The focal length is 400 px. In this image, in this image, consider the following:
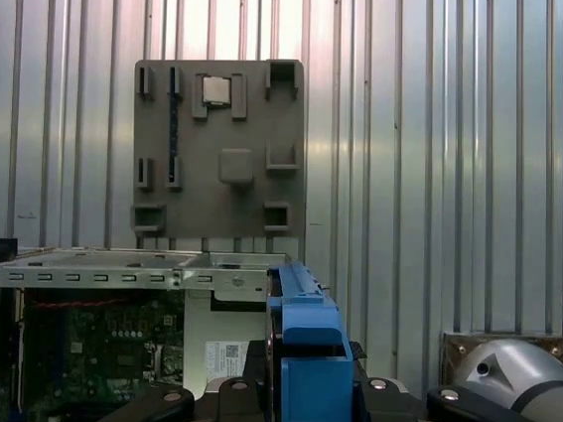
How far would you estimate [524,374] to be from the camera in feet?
1.39

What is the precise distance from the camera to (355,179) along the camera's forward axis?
0.49 m

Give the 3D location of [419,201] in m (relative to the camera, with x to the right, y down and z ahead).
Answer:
(0.174, -0.013, 0.497)

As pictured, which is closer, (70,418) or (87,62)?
(70,418)

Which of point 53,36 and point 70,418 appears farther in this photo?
point 53,36

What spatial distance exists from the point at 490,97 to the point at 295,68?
260mm

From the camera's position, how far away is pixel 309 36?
1.630ft

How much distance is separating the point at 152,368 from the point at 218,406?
0.41 meters

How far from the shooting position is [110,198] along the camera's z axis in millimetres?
482

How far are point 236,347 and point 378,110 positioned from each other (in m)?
0.34

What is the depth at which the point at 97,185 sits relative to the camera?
480mm

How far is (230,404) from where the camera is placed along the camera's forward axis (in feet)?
0.33

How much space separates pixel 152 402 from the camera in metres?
0.10

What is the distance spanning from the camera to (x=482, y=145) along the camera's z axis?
1.649 feet

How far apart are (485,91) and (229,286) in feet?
1.37

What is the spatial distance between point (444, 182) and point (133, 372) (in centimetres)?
44.5

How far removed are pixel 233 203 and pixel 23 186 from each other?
0.855 feet

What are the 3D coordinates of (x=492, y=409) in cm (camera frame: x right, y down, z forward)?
(5.5, 5.2, 10.2)

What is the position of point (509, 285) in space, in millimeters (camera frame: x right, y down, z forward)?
(290, 95, 500)

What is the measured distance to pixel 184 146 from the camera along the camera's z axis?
0.48 metres
